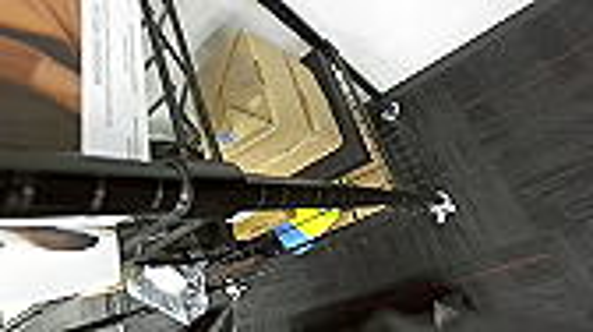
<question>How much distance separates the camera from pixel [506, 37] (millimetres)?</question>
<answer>938 millimetres</answer>
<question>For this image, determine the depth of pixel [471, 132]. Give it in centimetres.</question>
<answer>96.5 centimetres</answer>
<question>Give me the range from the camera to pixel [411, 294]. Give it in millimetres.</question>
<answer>1011 millimetres</answer>
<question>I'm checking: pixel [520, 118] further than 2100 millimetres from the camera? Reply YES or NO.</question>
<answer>NO</answer>
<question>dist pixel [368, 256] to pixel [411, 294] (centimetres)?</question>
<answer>17.9 centimetres</answer>
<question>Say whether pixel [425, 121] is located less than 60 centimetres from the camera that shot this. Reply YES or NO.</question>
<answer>NO</answer>
